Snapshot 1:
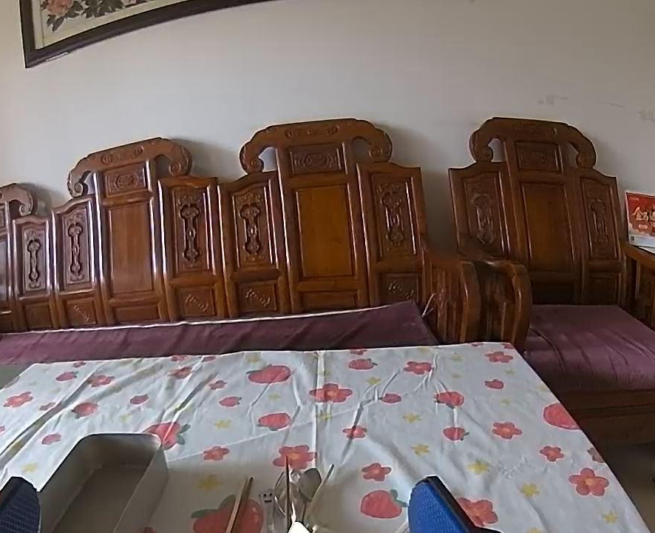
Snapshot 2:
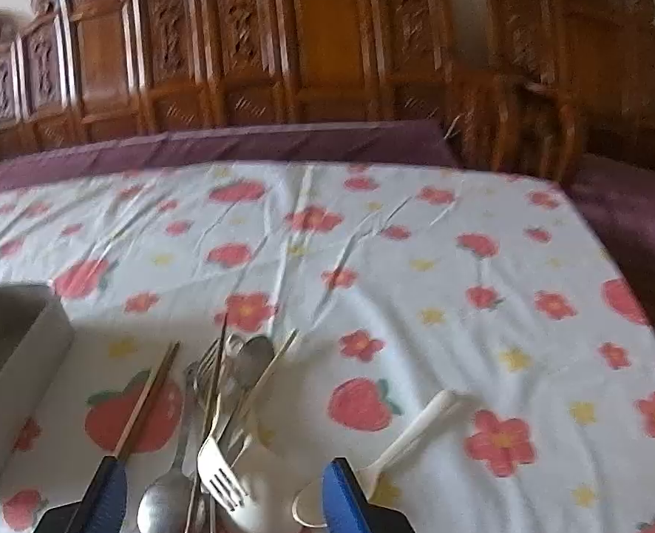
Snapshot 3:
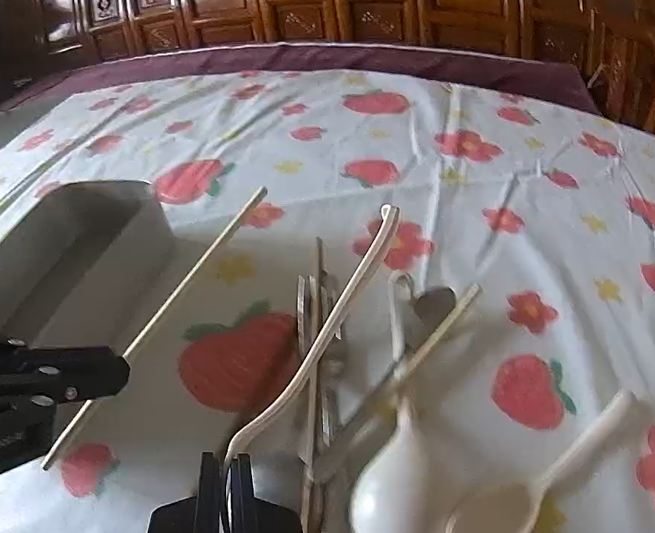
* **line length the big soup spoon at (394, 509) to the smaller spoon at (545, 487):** 9 centimeters
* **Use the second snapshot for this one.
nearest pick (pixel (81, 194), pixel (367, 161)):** pixel (81, 194)
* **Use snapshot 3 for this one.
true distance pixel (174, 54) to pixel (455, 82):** 84 centimeters
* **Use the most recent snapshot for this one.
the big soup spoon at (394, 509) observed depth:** 17 centimeters
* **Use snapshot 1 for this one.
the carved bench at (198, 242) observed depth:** 155 centimeters
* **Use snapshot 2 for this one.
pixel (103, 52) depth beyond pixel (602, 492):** 98 centimeters
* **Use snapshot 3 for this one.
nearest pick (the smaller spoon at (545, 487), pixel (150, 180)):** the smaller spoon at (545, 487)
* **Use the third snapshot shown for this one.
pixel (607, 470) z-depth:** 20 centimeters
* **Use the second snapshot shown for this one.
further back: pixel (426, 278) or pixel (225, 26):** pixel (225, 26)
